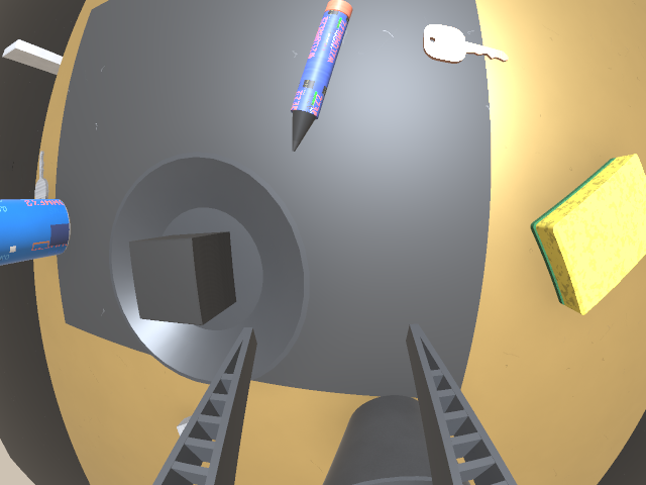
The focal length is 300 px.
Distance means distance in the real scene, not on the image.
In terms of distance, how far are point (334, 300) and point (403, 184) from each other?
0.080 m

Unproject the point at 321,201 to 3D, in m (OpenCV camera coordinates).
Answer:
(-0.001, -0.024, 0.174)

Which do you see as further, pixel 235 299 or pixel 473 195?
pixel 235 299

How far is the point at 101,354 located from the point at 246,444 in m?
0.161

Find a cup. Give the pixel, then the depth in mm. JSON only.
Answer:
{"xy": [383, 446], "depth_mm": 123}

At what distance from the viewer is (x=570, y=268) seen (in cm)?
12.9

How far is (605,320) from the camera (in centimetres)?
15.3

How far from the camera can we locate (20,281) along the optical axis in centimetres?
118.3

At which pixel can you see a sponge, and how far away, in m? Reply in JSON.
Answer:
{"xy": [595, 233], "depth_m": 0.124}

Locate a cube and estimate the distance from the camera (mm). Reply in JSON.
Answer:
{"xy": [183, 277], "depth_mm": 139}

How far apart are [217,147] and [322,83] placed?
0.078 m

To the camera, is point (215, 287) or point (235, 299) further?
point (235, 299)

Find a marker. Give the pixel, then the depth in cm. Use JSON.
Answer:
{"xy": [319, 69], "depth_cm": 15.0}

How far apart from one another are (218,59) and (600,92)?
28.1 centimetres

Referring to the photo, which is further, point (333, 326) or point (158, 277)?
point (333, 326)

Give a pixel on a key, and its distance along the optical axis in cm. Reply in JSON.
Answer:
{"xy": [453, 45], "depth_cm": 14.8}

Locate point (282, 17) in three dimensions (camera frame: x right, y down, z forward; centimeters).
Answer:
(-2.8, -15.3, 16.4)

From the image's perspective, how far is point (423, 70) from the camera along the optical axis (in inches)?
6.15

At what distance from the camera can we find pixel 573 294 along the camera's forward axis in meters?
0.134

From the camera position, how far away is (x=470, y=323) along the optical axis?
16.8 cm

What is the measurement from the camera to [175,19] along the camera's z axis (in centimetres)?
17.5

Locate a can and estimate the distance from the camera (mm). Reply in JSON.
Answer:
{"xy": [32, 229], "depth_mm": 163}

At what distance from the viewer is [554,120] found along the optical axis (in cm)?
14.7
